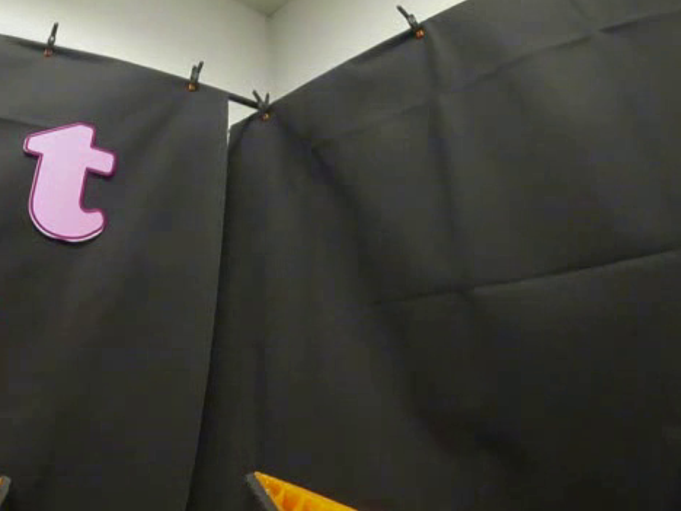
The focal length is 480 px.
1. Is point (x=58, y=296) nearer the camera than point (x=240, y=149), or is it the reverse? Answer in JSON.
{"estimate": "point (x=58, y=296)"}
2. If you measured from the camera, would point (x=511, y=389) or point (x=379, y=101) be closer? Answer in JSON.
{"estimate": "point (x=511, y=389)"}
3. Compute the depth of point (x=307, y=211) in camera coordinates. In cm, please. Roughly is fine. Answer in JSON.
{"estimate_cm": 95}
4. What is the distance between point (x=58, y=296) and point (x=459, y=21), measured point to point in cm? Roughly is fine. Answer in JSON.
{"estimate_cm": 98}
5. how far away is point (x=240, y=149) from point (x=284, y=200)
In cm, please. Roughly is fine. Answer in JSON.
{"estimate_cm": 21}
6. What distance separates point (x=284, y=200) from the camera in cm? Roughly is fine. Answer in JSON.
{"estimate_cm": 98}
